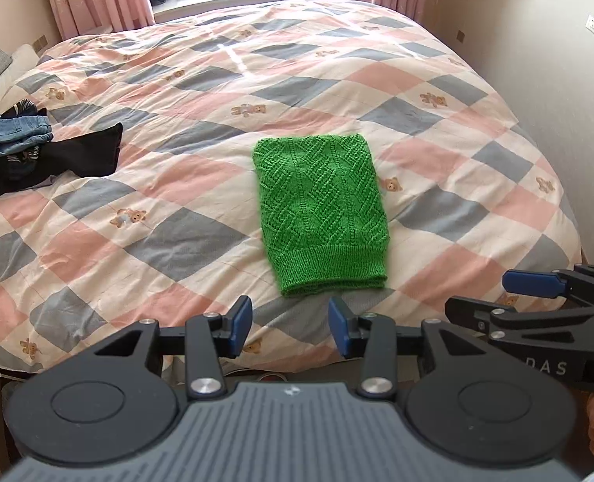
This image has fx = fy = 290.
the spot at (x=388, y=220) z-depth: 47.9cm
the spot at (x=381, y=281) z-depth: 41.6cm
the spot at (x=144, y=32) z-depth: 96.4cm
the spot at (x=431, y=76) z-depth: 68.2cm
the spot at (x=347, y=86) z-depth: 65.3cm
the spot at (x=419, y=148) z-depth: 56.5cm
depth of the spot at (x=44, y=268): 41.2cm
